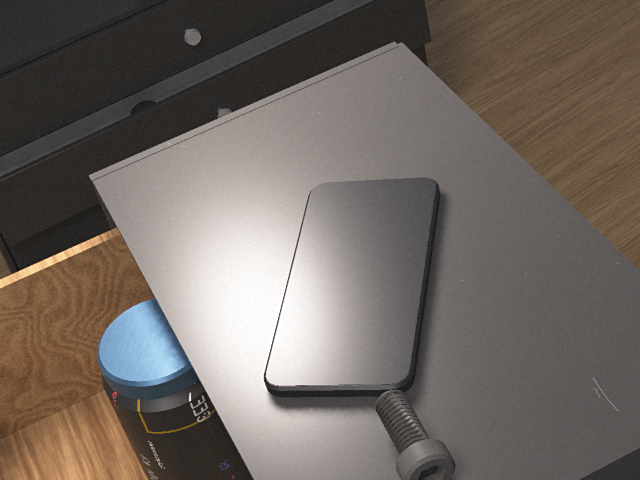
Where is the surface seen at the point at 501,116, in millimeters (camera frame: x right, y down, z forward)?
(398, -271, 2829)

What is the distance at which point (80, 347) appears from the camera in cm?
85.8

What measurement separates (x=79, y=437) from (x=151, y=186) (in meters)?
0.19

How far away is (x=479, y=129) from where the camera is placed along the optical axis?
30.08 inches

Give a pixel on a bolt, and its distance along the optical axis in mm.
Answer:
[413,441], 578 mm

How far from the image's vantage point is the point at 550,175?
2.65 meters

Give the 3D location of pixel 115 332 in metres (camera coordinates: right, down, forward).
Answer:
(-0.115, 0.052, 0.724)

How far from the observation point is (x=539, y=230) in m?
0.69

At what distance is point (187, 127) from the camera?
218.8cm

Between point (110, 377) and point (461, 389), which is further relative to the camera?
point (110, 377)

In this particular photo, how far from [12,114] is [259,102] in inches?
52.34

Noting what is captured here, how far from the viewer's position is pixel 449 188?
73.0 centimetres

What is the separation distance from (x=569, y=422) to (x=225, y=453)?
22.6 cm

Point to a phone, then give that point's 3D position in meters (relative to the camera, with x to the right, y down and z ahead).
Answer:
(355, 290), at (0.019, 0.026, 0.673)

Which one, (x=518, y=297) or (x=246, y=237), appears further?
(x=246, y=237)

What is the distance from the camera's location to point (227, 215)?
753mm

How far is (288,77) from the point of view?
2.23 metres

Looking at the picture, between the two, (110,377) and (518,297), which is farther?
(110,377)

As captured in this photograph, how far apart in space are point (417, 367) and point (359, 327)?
38mm
